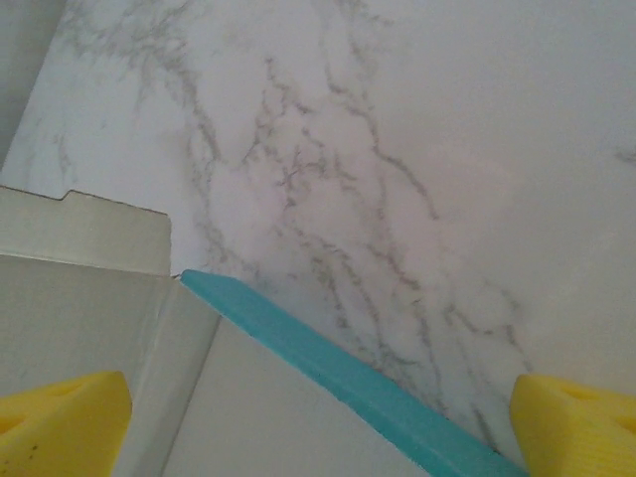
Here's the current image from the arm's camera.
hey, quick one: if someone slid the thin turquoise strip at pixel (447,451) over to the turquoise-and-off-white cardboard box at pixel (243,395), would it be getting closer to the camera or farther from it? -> farther
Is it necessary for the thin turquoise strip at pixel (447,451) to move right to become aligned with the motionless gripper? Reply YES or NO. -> NO
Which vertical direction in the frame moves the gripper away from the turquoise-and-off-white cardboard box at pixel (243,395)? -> up
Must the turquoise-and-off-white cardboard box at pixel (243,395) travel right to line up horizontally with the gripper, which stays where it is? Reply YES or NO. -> YES
